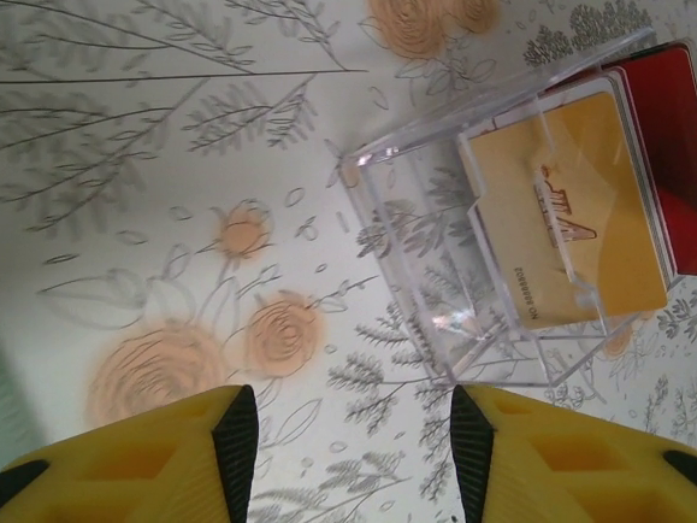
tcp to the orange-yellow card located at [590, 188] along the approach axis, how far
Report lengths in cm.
approx. 8.9 centimeters

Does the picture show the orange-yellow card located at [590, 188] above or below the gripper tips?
above

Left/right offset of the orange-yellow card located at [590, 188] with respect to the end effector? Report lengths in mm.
right by 86 millimeters

